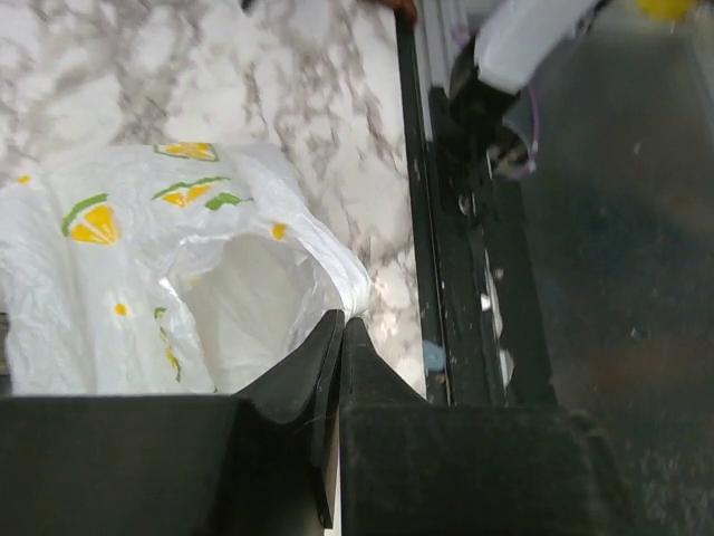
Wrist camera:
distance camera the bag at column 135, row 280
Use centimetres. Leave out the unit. 36.2
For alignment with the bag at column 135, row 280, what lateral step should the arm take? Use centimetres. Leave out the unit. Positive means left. 18.0
